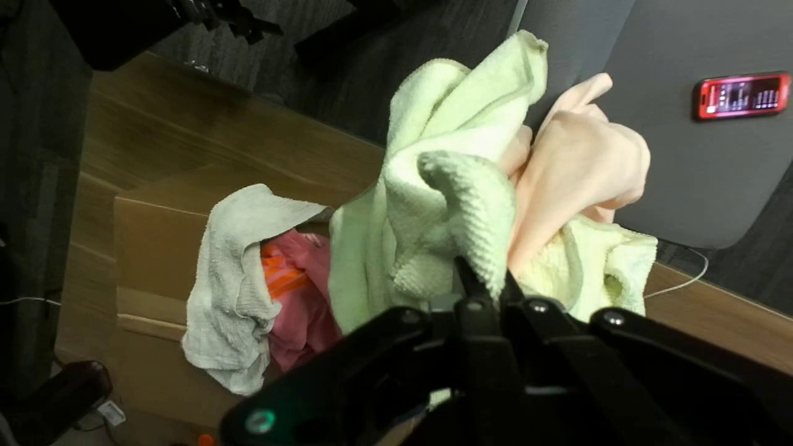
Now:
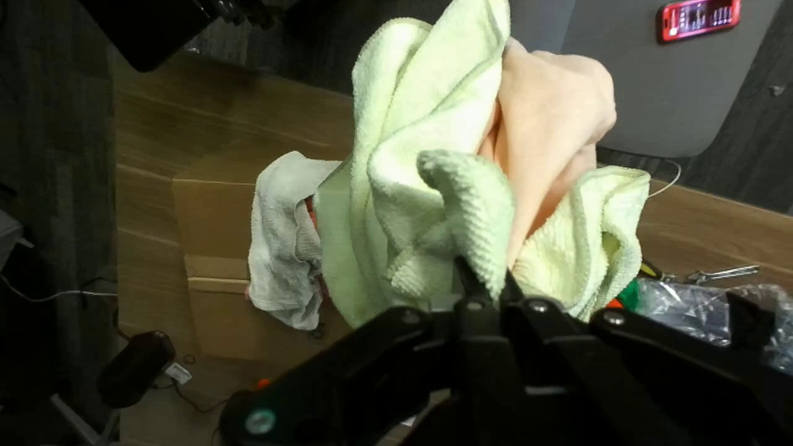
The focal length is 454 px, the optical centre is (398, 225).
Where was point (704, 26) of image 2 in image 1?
[745, 108]
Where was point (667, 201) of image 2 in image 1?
[693, 299]
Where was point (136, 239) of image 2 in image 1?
[88, 256]
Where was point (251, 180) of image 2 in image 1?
[205, 211]
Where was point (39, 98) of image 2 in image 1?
[39, 95]
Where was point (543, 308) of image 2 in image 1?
on the gripper
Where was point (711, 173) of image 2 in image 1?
[732, 267]
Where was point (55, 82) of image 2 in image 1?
[58, 81]
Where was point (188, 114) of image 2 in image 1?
[165, 128]
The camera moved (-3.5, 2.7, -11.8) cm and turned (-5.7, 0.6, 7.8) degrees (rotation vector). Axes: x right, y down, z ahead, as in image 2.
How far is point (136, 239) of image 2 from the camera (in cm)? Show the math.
Same point in image 1: (88, 256)
Lens distortion: small
Corrected for the turn = (88, 256) rotated by (5.7, -0.6, -7.8) degrees = (87, 253)
Disparity in x = 87 − 136 = -49 px
Pixels from centre = 87 − 398 = -311 px
Depth = (focal length × move right − pixels from centre × move ahead) / disparity = (454 × (-3.5) − (-311) × (-11.8)) / (-49) = (-1589 − 3669.8) / (-49) = -5258.8 / (-49) = 107.3 cm
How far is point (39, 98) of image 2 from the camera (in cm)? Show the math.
Same point in image 1: (39, 95)
Lens distortion: small
Corrected for the turn = (39, 95) rotated by (5.7, -0.6, -7.8) degrees = (3, 96)
Disparity in x = 3 − 39 = -36 px
Pixels from centre = 3 − 398 = -395 px
Depth = (focal length × move right − pixels from centre × move ahead) / disparity = (454 × (-3.5) − (-395) × (-11.8)) / (-36) = (-1589 − 4661) / (-36) = -6250 / (-36) = 173.6 cm
